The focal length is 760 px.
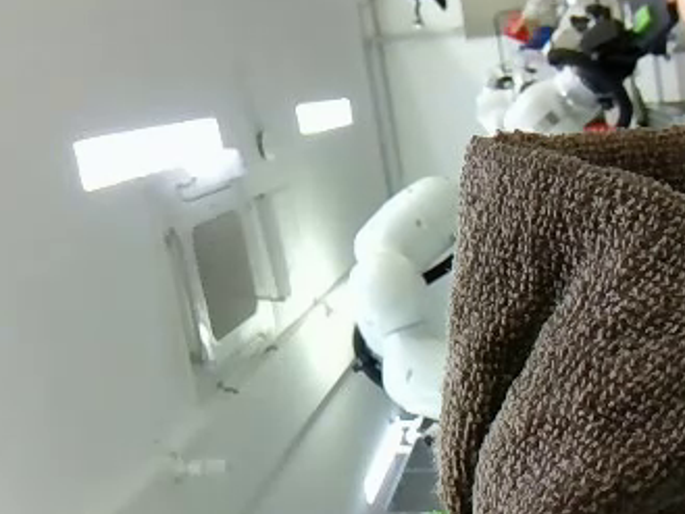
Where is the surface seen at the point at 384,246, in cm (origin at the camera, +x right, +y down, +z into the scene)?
(5.6, -1.5, 101.7)

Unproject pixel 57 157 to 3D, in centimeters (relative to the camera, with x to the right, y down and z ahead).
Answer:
(-98.7, -36.2, 250.7)

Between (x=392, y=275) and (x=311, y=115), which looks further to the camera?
(x=311, y=115)

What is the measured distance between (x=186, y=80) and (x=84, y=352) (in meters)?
1.442

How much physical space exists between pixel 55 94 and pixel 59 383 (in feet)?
3.329

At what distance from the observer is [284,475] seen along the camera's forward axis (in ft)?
12.331

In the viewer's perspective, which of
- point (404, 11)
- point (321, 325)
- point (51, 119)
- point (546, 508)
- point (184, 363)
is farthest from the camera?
point (404, 11)

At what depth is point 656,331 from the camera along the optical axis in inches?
4.25

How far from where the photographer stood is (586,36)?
1019 mm

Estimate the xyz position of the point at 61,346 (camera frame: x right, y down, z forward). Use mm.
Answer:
(-938, 286, 2401)

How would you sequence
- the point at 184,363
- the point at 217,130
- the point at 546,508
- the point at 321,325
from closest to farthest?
the point at 546,508
the point at 184,363
the point at 217,130
the point at 321,325

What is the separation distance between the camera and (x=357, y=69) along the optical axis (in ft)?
18.856

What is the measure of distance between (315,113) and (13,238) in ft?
9.174

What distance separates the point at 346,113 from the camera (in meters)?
5.344

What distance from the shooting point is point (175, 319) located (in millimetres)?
3077

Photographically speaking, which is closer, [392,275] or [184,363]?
[392,275]

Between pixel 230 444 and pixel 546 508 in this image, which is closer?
pixel 546 508

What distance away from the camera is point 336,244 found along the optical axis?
486.1 centimetres

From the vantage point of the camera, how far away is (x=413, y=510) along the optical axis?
4.859 metres

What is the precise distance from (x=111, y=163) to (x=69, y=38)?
502mm

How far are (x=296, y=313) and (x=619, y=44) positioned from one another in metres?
3.322

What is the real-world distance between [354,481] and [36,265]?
2.889m

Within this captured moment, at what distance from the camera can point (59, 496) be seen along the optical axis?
7.416ft
